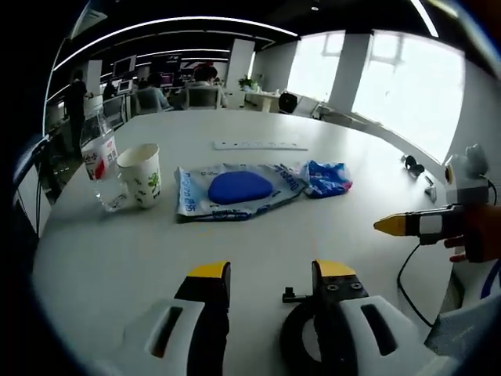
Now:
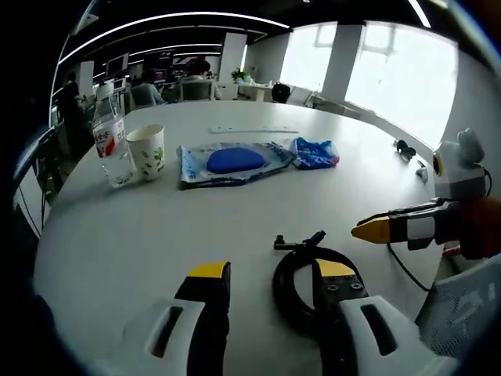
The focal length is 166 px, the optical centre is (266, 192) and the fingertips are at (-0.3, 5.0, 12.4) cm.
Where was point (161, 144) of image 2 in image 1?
[156, 168]
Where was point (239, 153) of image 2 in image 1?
[244, 178]
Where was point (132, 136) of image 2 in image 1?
[123, 159]
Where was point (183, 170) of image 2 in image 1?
[181, 200]
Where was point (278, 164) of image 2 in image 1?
[288, 194]
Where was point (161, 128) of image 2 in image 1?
[156, 150]
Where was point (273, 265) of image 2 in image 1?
[281, 317]
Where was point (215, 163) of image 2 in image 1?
[218, 191]
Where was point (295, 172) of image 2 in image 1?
[306, 202]
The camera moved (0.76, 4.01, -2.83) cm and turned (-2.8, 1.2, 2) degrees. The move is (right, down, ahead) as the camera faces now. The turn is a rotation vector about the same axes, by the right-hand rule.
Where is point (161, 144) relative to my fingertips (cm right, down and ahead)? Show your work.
Match in image 1: (156, 168)
Lens distortion: too large to triangulate
Estimated depth ≈ 21.8 cm
Right of the camera ≈ -16.6 cm
Down from the camera ≈ -7.7 cm
From the fingertips = (right, down, depth) − fingertips = (-16.6, -7.7, 21.8) − (-0.3, 5.0, 12.4) = (-16.3, -12.7, 9.4) cm
Between the fingers? no
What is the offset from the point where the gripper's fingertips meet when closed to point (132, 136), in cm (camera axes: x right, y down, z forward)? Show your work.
Match in image 1: (123, 159)
Lens distortion: too large to triangulate
Estimated depth ≈ 19.5 cm
Right of the camera ≈ -22.0 cm
Down from the camera ≈ -9.3 cm
From the fingertips = (right, down, depth) − fingertips = (-22.0, -9.3, 19.5) − (-0.3, 5.0, 12.4) = (-21.7, -14.3, 7.1) cm
Between the fingers? no
